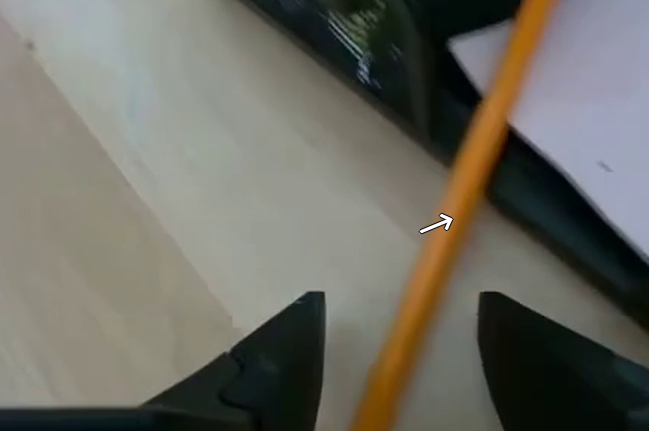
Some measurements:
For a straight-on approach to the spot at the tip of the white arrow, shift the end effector 0.4 in to the right and 0.7 in up.
